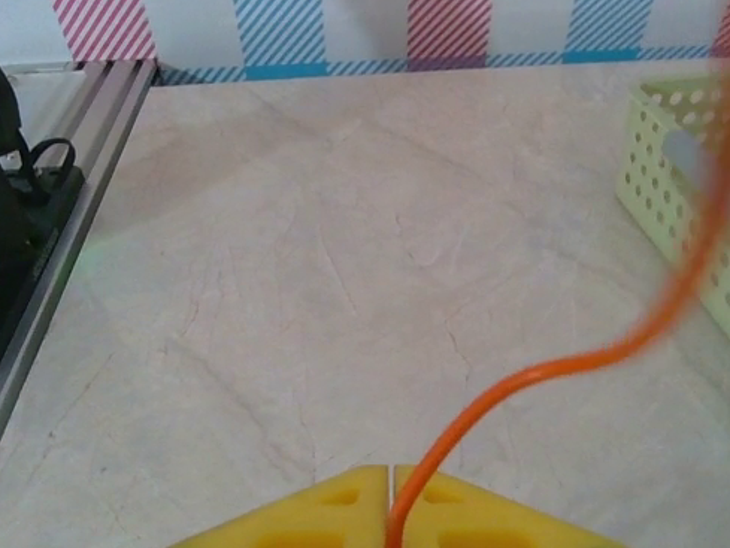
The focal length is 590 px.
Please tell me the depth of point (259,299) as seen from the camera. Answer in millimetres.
351

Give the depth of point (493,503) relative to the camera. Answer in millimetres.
75

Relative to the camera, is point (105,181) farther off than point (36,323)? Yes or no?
Yes

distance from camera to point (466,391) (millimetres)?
298

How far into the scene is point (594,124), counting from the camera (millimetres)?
491

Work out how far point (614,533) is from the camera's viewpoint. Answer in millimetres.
242

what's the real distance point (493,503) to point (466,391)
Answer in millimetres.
227

